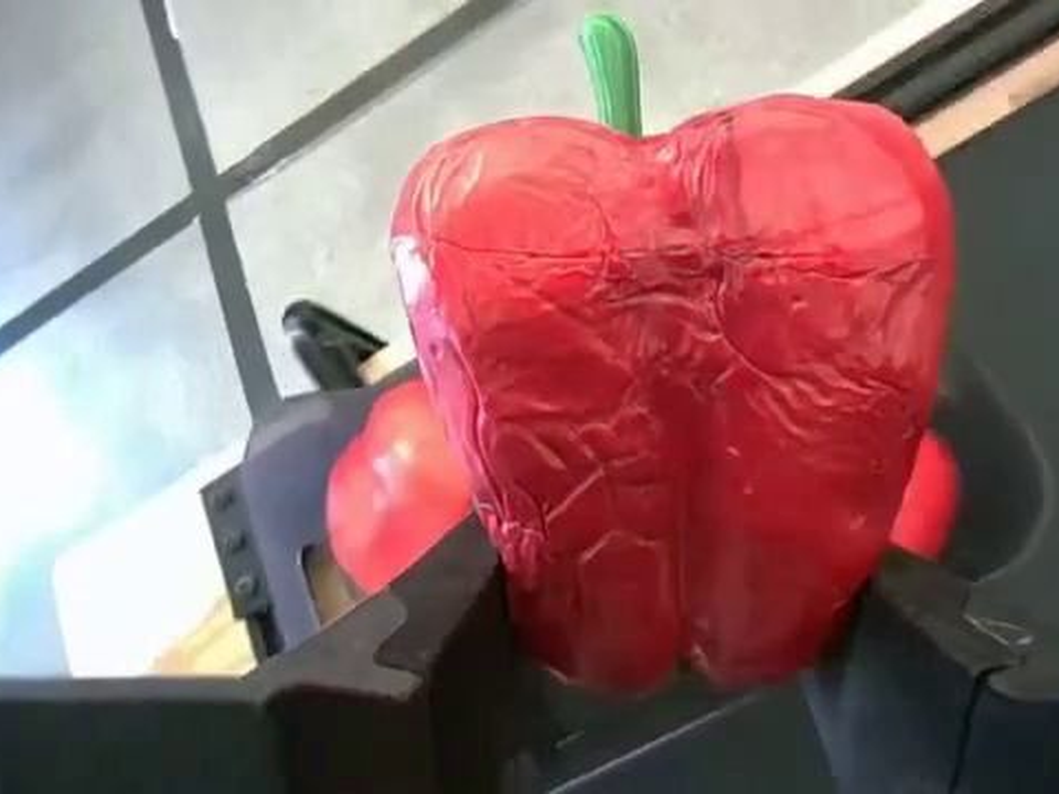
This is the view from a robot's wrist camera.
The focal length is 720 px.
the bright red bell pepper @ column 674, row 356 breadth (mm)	51
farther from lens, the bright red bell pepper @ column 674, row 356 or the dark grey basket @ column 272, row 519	dark grey basket
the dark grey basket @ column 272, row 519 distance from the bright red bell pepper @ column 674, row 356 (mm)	215
